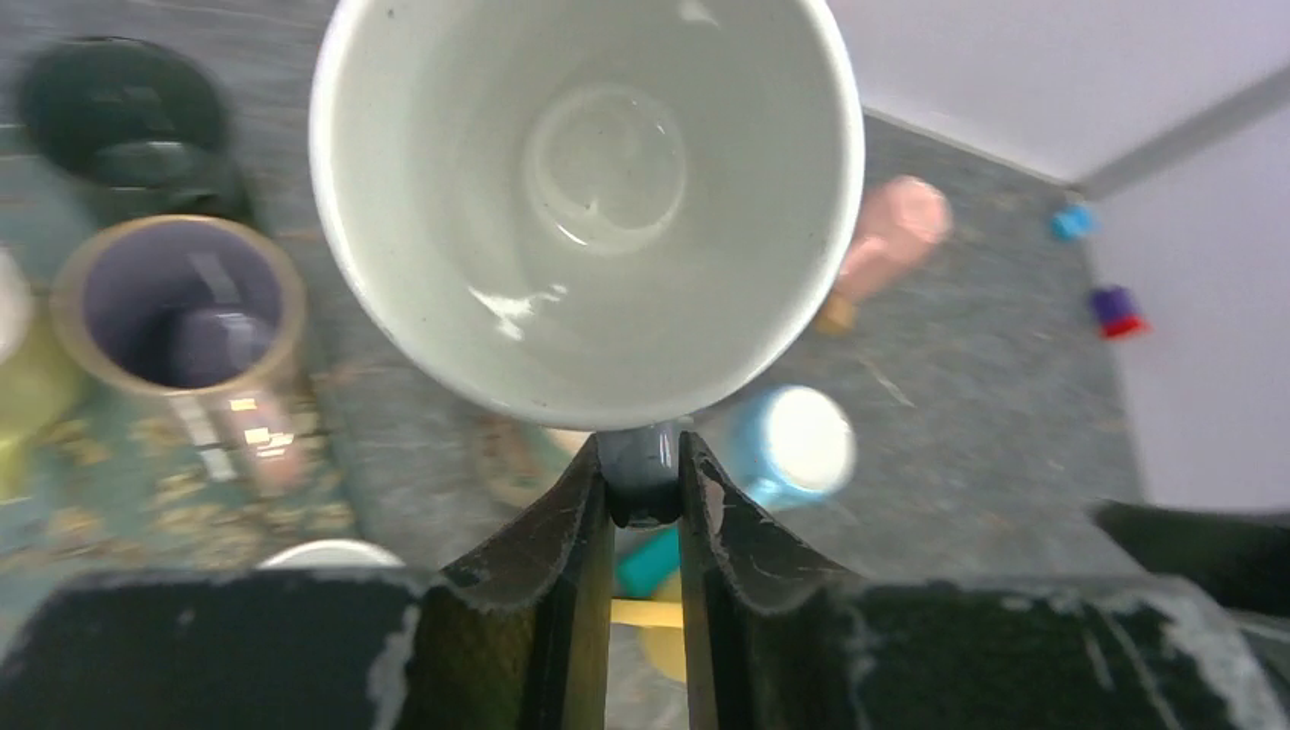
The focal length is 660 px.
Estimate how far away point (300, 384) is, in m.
0.403
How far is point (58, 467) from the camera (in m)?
0.342
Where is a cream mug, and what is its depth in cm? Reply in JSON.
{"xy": [589, 155], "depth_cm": 12.0}
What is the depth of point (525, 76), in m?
0.108
